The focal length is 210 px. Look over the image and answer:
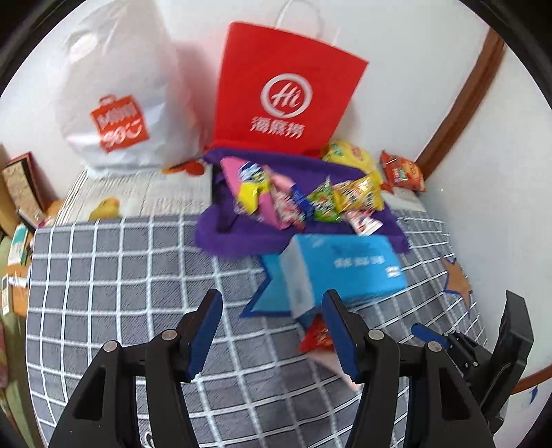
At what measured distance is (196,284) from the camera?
23.2cm

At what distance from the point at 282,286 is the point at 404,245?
0.260 m

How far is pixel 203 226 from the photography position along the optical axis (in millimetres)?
246

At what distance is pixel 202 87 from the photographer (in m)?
0.323

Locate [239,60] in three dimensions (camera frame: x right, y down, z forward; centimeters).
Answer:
(-4.9, -26.6, 23.0)

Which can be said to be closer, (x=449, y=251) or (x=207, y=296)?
(x=207, y=296)

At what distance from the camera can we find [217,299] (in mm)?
108

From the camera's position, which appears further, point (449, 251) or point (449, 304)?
point (449, 251)

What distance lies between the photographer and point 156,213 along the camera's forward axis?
0.278 m

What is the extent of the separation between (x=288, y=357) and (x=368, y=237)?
0.608 ft

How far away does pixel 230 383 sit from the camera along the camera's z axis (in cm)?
17.6

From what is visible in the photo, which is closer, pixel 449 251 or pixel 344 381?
pixel 344 381

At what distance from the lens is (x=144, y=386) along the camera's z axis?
0.479ft

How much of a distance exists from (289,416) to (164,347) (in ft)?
0.598

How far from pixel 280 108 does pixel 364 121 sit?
0.288 m

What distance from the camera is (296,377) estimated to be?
7.64 inches

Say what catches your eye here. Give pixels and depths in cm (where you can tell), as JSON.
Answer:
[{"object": "pale pink wrapper", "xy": [337, 367]}, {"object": "small red snack packet", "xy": [315, 336], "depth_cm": 21.6}, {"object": "grey checked cloth", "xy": [113, 282], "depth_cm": 19.9}, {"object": "red paper bag", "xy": [283, 89], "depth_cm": 28.4}, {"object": "purple cloth", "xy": [224, 237], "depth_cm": 23.7}, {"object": "white plastic shopping bag", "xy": [116, 95], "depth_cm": 18.1}]

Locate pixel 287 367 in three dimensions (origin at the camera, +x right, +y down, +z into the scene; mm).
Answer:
(17, 138, 201)
